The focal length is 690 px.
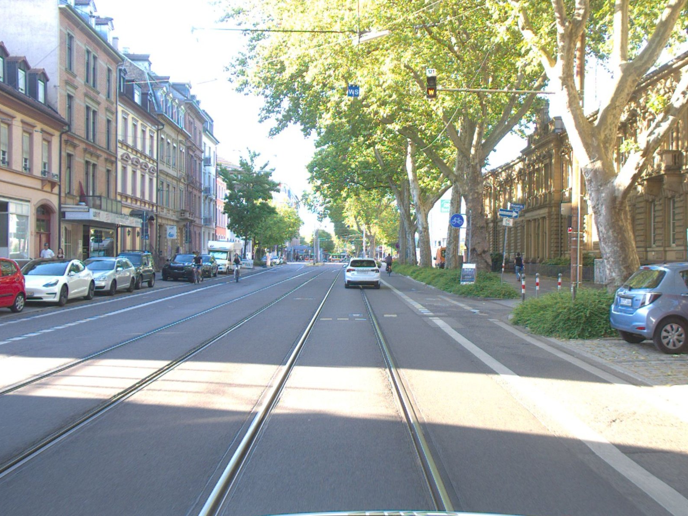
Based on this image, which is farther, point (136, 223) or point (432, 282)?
point (136, 223)

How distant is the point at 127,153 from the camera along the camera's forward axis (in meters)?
51.9

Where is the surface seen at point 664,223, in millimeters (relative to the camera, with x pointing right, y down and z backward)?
(16119, -1655, -34377)

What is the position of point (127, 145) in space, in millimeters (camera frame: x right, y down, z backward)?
(-15880, -7838, -51538)

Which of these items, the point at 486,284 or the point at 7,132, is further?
the point at 7,132

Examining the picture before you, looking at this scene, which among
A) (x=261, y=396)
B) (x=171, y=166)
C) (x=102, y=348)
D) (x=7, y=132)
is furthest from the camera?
(x=171, y=166)

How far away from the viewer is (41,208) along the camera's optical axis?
37.4 m

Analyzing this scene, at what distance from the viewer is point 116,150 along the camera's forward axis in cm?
4949

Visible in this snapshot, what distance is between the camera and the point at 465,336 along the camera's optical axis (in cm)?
1358

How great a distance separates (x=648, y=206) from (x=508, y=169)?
109ft

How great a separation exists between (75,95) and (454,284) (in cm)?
2560

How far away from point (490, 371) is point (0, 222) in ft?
99.1

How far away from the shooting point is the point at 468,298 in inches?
1059

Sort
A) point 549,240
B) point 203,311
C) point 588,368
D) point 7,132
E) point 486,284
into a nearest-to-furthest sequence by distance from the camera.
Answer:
point 588,368
point 203,311
point 486,284
point 7,132
point 549,240

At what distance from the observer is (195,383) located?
330 inches

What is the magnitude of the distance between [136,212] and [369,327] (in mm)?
41724

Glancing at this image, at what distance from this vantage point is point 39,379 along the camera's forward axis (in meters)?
8.69

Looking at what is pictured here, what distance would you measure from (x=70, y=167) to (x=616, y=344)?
36184 millimetres

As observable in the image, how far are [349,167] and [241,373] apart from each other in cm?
6402

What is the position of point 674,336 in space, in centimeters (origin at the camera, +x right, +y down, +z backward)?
(562, 127, -1165)

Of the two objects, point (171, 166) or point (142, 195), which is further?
point (171, 166)

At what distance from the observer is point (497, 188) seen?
74.5 metres

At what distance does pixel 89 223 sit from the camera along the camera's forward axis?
144 feet
